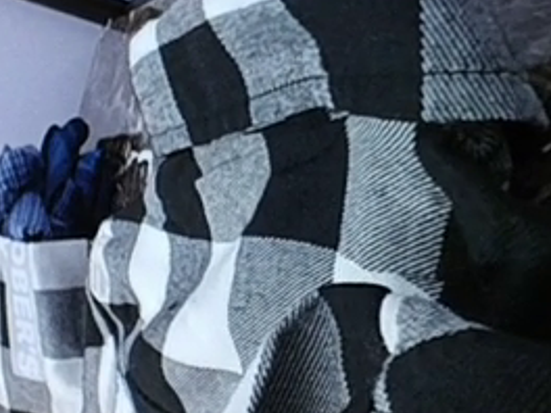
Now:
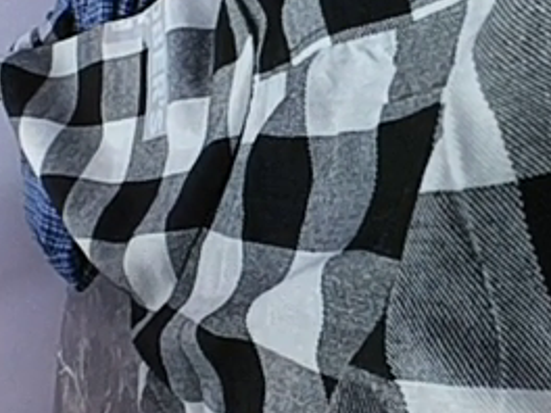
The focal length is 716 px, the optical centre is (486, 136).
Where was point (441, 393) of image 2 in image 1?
out of view
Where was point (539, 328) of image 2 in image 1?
out of view
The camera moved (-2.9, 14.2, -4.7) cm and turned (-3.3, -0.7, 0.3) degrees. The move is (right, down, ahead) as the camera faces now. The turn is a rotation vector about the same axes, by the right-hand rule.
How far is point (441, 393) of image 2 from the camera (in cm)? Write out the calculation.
Match in image 1: out of view, so can't triangulate
Depth: about 13.1 cm
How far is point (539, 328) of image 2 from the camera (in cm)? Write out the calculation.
Match in image 1: out of view, so can't triangulate
Depth: about 12.4 cm
